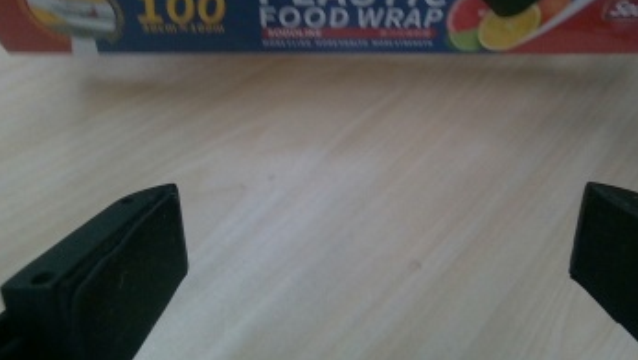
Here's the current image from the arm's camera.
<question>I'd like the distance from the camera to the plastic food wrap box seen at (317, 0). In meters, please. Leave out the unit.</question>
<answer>0.177</answer>
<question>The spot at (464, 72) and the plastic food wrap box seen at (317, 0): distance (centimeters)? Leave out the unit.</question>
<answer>13.0</answer>
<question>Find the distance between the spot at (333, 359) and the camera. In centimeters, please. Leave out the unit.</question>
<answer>17.4</answer>
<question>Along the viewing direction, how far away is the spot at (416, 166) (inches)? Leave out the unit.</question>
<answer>8.8</answer>
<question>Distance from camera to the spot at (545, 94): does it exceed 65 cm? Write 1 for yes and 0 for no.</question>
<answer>0</answer>
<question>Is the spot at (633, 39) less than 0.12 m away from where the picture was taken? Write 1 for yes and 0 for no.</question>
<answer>0</answer>
